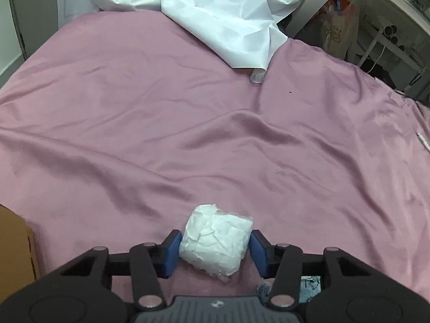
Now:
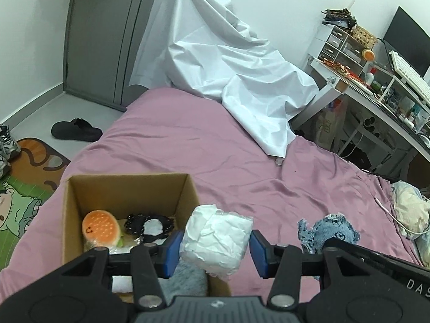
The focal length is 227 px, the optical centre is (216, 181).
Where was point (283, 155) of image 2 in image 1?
[264, 65]
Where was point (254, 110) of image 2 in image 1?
[219, 12]
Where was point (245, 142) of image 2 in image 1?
[191, 54]
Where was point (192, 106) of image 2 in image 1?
[111, 25]
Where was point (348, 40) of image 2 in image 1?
out of view
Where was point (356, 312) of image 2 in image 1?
on the gripper
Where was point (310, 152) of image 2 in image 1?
[317, 61]
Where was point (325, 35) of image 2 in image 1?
out of view
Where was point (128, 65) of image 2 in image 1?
hidden
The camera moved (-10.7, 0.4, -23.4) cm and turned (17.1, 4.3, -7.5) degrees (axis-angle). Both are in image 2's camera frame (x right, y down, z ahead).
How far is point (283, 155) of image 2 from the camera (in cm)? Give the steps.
Same point in image 1: (264, 65)
Lens distortion: too large to triangulate
Depth by eye ≈ 52.3 cm
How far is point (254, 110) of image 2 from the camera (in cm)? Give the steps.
Same point in image 1: (219, 12)
Lens distortion: too large to triangulate
Depth by eye ≈ 69.0 cm
